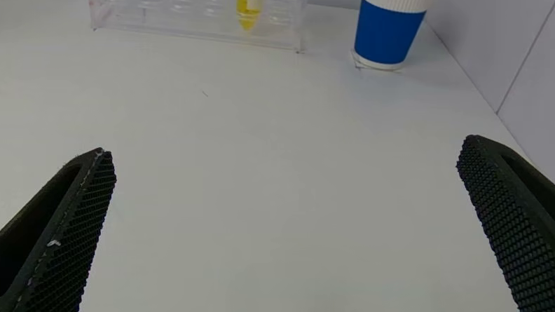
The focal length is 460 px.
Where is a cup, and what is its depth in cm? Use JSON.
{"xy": [395, 5], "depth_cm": 45.6}
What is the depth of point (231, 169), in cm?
34.1
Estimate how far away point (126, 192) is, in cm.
30.9
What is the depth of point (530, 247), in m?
0.093
